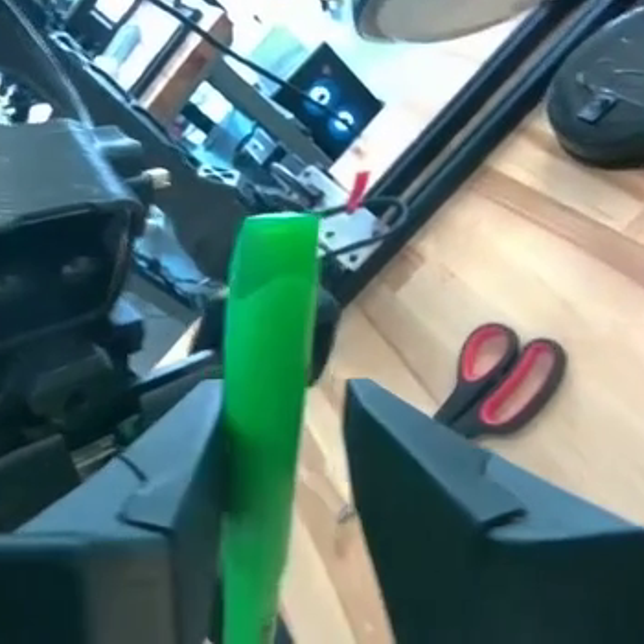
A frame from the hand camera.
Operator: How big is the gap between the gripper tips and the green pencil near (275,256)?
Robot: The green pencil near (275,256) is 3.7 cm away.
